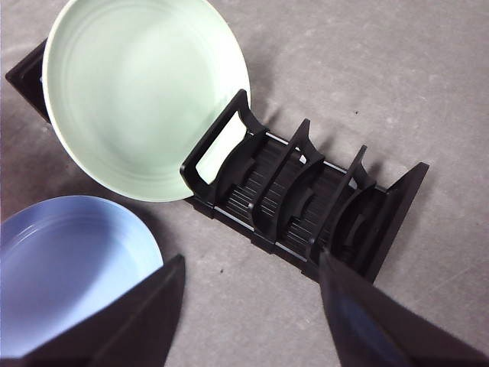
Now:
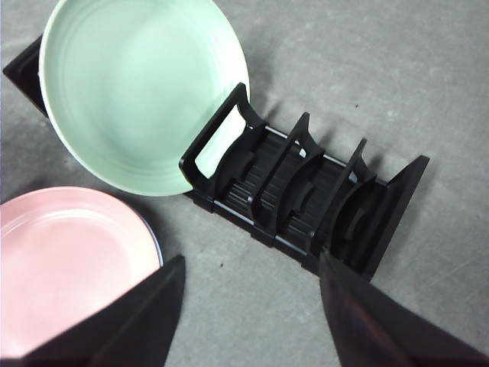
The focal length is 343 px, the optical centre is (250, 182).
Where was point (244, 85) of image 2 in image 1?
[245, 91]
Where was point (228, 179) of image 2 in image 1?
[228, 185]
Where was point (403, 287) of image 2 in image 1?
[402, 293]
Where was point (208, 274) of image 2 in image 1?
[208, 280]
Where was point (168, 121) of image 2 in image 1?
[169, 127]
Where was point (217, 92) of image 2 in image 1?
[218, 99]
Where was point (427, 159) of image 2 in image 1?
[427, 166]
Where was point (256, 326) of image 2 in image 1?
[256, 332]
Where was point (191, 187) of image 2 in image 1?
[191, 193]
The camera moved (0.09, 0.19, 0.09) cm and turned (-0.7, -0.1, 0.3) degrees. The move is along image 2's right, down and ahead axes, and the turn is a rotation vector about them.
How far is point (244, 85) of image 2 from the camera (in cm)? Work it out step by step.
In image 1: (245, 91)
Lens distortion: small
With the camera's turn undone = (245, 91) rotated by (0.7, 0.1, -0.3) degrees = (245, 87)
Disparity in y = 87 − 85 = 2 px, too small to triangulate
Estimated depth ≈ 33.5 cm
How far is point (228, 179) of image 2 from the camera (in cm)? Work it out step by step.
In image 1: (228, 185)
Lens distortion: small
With the camera's turn undone = (228, 185) rotated by (0.7, 0.1, -0.3) degrees = (229, 181)
Disparity in y = 181 − 179 = 2 px, too small to triangulate
Estimated depth ≈ 35.6 cm
